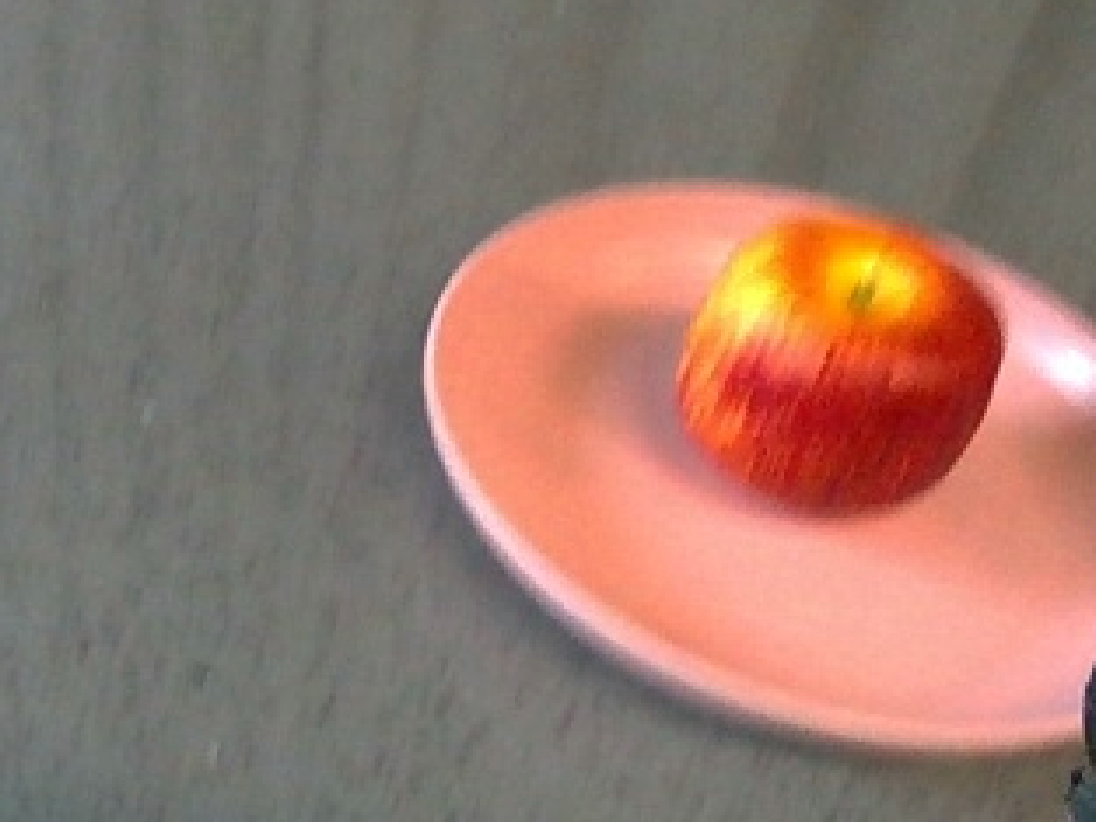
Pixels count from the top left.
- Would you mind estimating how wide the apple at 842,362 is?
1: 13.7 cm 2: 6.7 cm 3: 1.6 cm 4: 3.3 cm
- 2
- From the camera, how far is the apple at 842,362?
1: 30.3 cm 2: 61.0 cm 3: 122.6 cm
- 1
